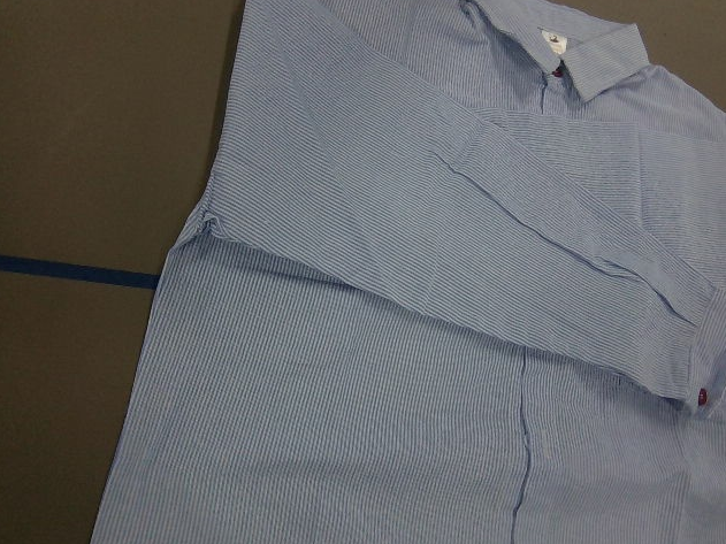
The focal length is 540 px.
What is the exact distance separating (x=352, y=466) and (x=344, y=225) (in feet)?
0.544

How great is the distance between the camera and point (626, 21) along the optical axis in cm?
53.3

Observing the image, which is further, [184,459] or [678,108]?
[678,108]

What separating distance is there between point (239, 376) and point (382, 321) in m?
0.105

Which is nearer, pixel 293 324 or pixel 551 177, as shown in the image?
pixel 293 324

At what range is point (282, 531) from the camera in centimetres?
33.1

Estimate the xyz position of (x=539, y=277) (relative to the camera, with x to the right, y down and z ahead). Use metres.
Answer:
(0.139, 0.005, 0.422)

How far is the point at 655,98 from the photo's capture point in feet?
1.675

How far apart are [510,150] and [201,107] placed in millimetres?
248

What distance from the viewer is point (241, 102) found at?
399 millimetres

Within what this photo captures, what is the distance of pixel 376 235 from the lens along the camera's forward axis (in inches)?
15.40

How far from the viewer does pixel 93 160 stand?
36.3 centimetres

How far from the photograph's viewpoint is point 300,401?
35.5 cm

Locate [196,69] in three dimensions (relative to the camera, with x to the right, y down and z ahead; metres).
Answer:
(-0.124, -0.151, 0.400)

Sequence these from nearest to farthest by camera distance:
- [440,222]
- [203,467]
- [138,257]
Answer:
[203,467], [138,257], [440,222]

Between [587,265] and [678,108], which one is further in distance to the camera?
[678,108]

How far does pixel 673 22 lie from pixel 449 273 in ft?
1.286

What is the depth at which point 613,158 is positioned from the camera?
0.475m

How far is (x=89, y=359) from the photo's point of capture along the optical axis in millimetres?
331

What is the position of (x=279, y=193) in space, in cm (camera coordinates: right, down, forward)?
(-6.1, -5.6, 38.6)

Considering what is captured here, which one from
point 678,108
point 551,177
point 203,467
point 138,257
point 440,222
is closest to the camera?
point 203,467

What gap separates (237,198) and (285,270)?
61mm

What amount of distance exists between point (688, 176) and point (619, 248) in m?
0.118
